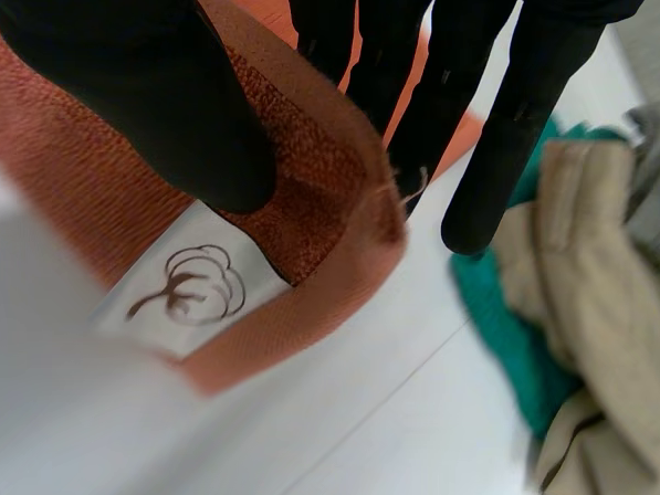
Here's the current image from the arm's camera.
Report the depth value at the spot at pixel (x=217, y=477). ~22.2 centimetres
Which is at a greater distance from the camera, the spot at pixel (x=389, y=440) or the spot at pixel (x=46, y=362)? the spot at pixel (x=389, y=440)
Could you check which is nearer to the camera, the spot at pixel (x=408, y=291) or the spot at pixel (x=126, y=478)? the spot at pixel (x=126, y=478)
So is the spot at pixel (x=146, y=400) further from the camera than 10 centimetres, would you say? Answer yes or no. yes
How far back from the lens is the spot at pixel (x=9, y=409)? ~18.7 centimetres
